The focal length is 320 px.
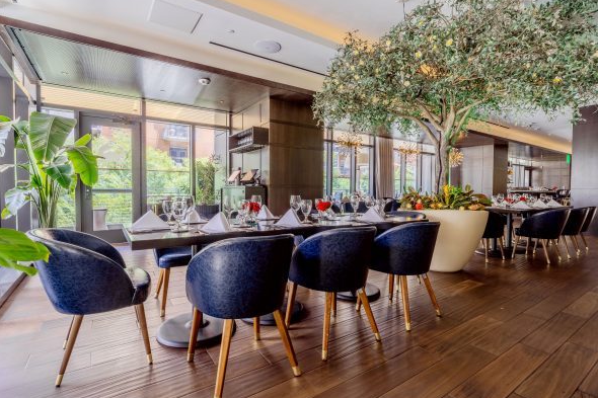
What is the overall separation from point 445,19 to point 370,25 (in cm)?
177

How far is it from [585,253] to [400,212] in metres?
4.15

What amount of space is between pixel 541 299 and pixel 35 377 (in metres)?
4.25

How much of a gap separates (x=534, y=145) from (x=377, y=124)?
12.4 meters

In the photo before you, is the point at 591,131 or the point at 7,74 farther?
the point at 591,131

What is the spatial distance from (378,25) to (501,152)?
10099 mm

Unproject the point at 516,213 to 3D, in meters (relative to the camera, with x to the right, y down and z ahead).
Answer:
(3.83, 0.25, 5.63)

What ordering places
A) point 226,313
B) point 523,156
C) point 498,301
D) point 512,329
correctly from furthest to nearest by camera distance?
point 523,156, point 498,301, point 512,329, point 226,313

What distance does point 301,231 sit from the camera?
2532mm

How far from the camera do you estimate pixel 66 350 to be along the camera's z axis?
5.96 feet

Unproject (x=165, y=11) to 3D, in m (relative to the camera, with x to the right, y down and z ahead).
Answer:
(-1.56, -2.19, 3.68)

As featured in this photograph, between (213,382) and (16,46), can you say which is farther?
(16,46)

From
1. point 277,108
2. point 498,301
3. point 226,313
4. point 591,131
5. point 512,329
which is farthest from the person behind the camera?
point 591,131

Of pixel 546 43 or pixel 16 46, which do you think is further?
pixel 16 46

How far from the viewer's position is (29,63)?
463 cm

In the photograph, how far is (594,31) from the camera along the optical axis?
3.05 m

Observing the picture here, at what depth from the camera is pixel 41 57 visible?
4.40 meters

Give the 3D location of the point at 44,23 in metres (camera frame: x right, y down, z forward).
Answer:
(-3.02, -2.08, 3.71)

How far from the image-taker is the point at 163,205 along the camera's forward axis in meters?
2.47

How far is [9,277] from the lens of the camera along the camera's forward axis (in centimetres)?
355

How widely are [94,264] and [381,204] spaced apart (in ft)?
8.95

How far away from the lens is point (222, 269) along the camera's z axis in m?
1.68

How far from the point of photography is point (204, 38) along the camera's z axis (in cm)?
446
